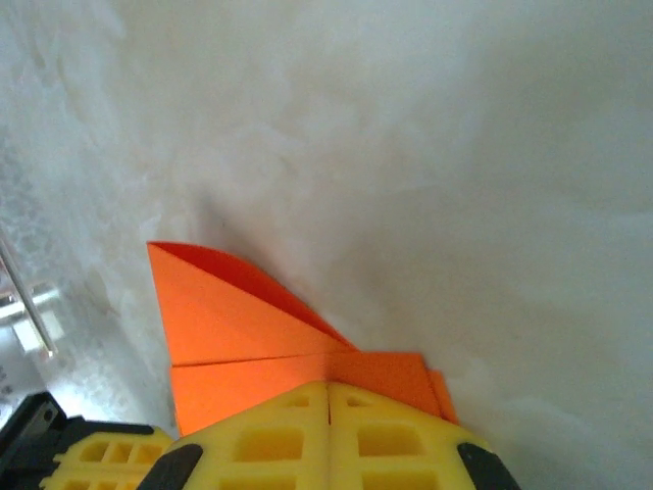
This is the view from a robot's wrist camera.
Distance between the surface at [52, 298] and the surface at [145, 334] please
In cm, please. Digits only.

18.8

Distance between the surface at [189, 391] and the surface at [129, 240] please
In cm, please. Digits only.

6.2

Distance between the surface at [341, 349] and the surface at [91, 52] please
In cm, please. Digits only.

11.3

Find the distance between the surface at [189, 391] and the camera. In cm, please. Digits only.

12.7

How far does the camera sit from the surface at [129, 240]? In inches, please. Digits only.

5.9

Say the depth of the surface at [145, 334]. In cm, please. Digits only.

17.6

